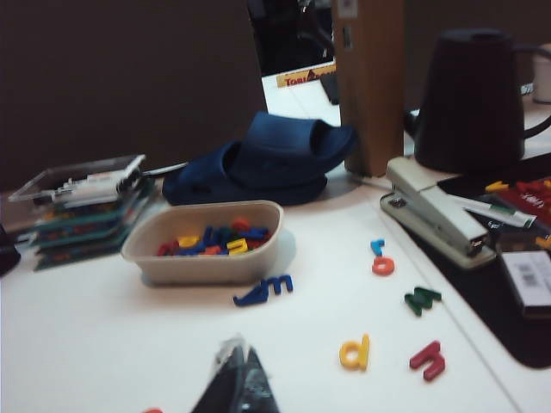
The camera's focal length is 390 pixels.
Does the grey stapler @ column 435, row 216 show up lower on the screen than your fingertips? no
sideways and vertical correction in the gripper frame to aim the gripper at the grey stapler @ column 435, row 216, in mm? 167 mm right / 146 mm down
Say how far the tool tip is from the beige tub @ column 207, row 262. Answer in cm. about 32.3 cm
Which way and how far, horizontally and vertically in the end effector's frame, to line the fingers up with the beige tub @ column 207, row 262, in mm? 73 mm left / 185 mm down
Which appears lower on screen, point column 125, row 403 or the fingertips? point column 125, row 403
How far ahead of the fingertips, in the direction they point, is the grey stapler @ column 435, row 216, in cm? about 29.1 cm
